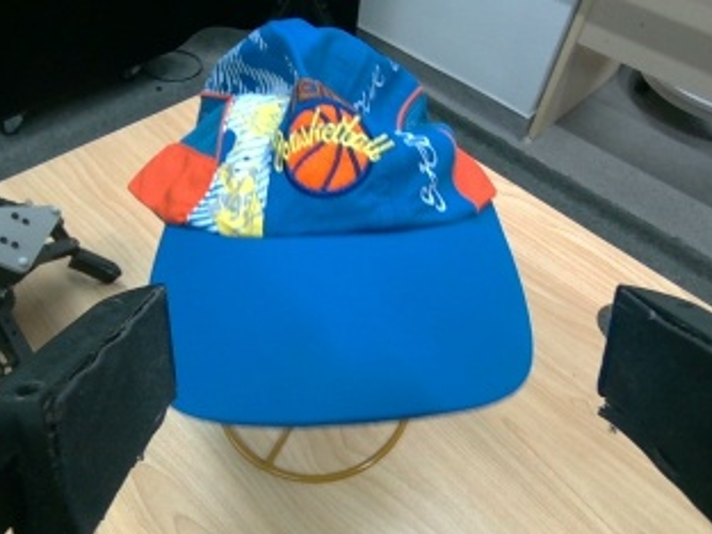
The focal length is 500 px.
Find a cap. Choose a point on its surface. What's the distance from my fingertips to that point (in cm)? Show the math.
Where the fingertips would meet: at (383, 302), depth ≈ 11.2 cm
Cap: at (336, 272), depth ≈ 17.0 cm
Forward = object depth - fingertip depth = 17.0 - 11.2 = 5.8 cm
Right of the fingertips ≈ -1.1 cm
Down from the fingertips ≈ -0.7 cm
Straight-line distance = √(forward² + right² + down²) = √(5.8² + (-1.1)² + (-0.7)²) = 5.9 cm
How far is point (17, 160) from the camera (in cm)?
140.0
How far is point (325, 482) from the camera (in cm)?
35.5
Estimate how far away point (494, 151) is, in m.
1.537
